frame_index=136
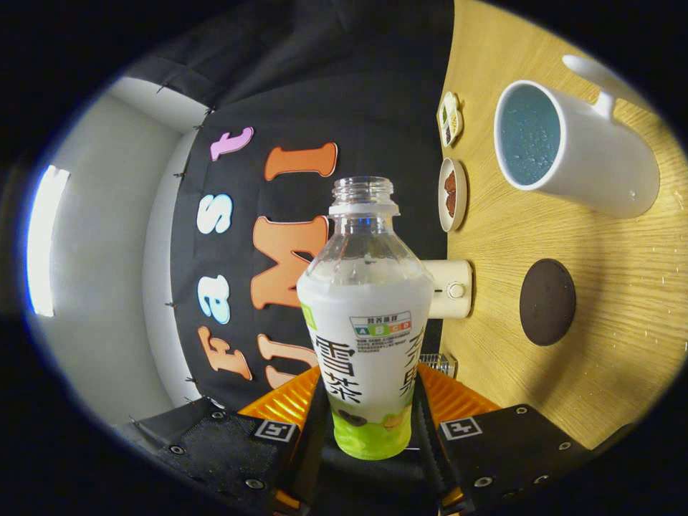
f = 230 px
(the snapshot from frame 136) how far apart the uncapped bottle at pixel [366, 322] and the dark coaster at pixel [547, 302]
Just about 21.5 cm.
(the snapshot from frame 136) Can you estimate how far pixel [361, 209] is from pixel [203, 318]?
Straight line: 117.1 cm.
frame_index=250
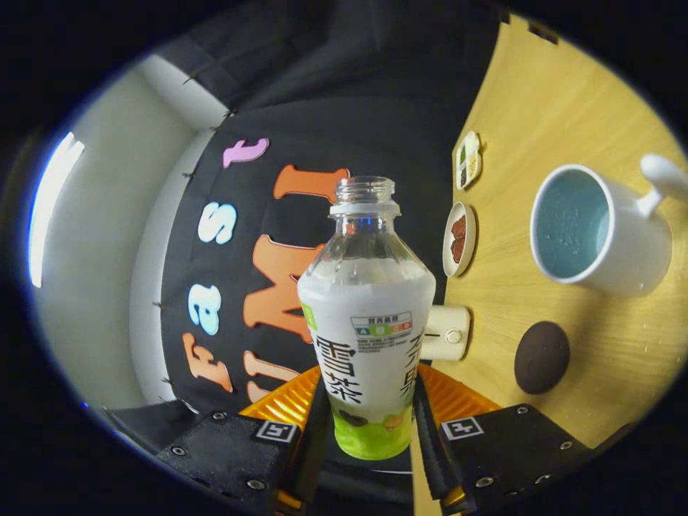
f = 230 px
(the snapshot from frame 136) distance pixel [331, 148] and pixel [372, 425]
My estimate is 88.1 cm.
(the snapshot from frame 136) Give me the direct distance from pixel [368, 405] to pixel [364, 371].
Straight line: 2.8 cm.
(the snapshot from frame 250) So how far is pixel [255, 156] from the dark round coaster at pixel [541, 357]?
Roughly 122.5 cm in a straight line.
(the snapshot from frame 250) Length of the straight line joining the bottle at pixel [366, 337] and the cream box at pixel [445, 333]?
Somewhere around 38.2 cm.
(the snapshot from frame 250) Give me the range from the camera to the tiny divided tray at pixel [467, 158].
53.2 cm, roughly.
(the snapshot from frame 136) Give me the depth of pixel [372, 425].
That's 9.3 cm.
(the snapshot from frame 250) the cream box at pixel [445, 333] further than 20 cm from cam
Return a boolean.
true
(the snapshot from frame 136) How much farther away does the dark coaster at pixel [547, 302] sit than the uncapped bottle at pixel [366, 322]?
It's 8.8 cm deeper.
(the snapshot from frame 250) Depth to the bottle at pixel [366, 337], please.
7.9 cm.
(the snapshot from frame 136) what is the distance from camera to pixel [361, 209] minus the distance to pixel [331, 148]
Close to -68.5 cm.
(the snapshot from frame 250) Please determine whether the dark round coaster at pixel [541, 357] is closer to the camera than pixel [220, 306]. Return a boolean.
true
